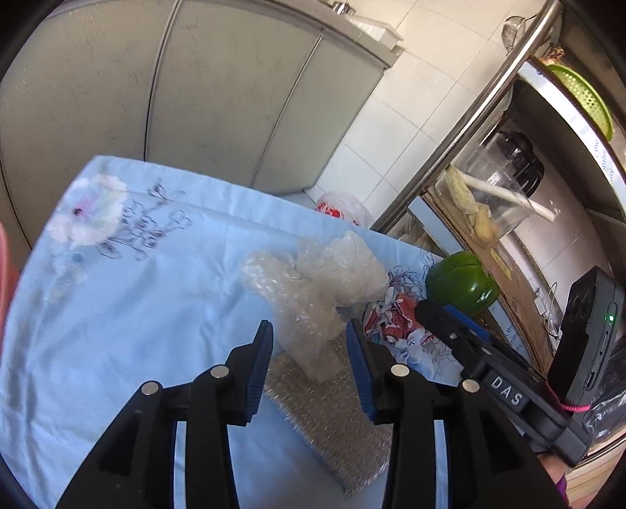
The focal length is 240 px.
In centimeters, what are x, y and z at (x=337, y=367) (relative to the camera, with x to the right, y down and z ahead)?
(1.9, 7.5, 16.6)

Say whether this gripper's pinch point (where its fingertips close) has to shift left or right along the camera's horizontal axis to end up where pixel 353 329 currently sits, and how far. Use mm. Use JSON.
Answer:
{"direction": "right", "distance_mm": 20}

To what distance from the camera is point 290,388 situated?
142mm

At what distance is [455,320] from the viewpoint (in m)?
0.139

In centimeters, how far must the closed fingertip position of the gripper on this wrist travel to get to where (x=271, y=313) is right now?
5.6

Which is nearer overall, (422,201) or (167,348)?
(167,348)

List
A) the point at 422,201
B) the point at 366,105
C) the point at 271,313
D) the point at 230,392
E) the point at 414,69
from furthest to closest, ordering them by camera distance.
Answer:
the point at 366,105 > the point at 414,69 > the point at 422,201 > the point at 271,313 > the point at 230,392

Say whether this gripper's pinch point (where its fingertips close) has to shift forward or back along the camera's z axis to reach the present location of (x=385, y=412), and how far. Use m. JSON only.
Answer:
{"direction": "back", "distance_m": 0.067}

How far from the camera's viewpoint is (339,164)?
98.7 cm

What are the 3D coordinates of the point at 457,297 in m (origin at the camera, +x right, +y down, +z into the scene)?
(0.168, 0.037, 0.239)

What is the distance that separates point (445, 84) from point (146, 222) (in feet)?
3.039

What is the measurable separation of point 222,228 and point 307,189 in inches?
38.81

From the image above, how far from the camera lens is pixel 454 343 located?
5.06 inches

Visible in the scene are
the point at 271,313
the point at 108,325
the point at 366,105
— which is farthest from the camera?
the point at 366,105

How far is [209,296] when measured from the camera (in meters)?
0.162

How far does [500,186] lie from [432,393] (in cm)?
55.6

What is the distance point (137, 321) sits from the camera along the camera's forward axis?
12.7 cm

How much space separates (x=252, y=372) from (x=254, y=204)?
0.578ft

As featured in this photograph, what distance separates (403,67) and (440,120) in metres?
0.257

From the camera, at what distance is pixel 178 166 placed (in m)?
0.545

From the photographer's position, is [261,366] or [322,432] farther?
[322,432]

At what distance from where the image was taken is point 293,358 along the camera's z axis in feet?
0.522

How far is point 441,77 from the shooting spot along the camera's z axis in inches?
21.76

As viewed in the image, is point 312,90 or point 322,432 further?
point 312,90

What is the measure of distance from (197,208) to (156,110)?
415 mm

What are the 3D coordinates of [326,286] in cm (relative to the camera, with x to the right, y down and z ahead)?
(1.1, 1.5, 17.6)

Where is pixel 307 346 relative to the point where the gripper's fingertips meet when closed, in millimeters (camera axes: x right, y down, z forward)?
(-2, 21, 28)
